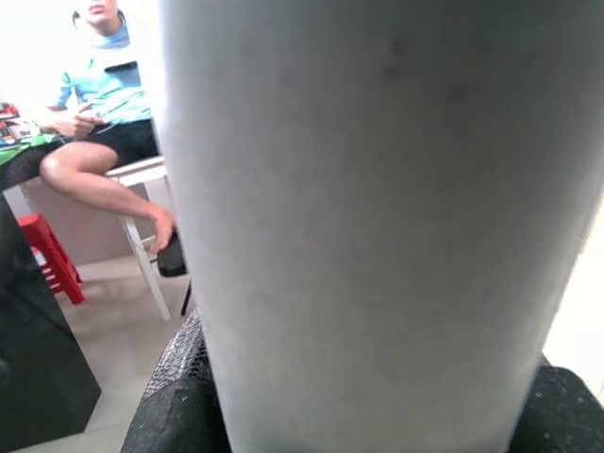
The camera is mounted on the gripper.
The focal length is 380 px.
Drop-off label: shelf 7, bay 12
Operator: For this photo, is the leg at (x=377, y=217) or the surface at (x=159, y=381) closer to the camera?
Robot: The leg at (x=377, y=217)
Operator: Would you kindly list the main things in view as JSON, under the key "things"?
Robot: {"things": ["large smooth grey object in the foreground", "seated person in a light blue top and dark shorts", "red stool", "white-legged seat", "dark boxy object at the left edge", "pale floor"]}
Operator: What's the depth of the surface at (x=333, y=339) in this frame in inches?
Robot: Roughly 2.1 inches
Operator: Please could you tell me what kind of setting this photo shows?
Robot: It shows an indoor room with a pale floor.
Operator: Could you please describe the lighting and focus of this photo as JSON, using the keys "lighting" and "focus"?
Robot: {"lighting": "bright, with overexposed areas at the upper left and right", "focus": "soft, with the large close-up object blurred"}
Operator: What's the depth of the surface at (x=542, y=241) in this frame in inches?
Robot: Roughly 1.9 inches
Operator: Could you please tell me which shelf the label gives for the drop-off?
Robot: The label gives shelf 7 for the drop-off.
